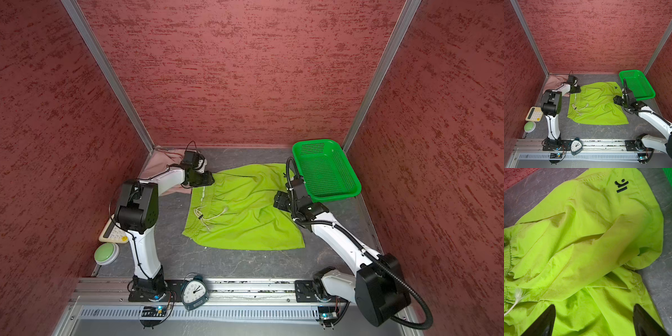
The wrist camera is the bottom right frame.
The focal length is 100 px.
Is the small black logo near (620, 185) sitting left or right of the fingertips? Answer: right
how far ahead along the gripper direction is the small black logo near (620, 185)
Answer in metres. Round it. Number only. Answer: 0.21
